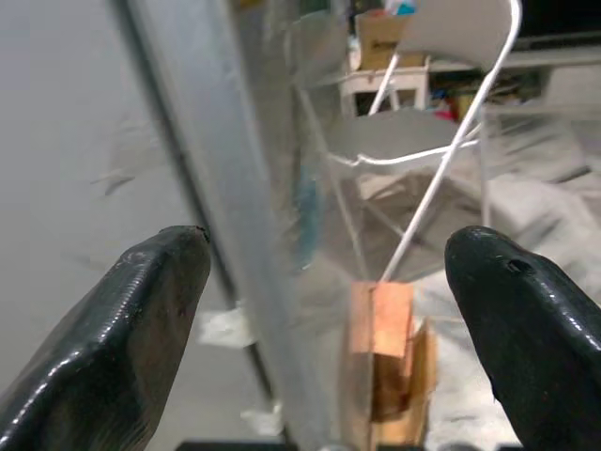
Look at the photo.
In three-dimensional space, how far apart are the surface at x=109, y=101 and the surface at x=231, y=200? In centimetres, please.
7.7 cm
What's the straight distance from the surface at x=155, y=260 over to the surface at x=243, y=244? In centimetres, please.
15.2 cm
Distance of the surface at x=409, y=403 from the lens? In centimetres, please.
84.5 cm
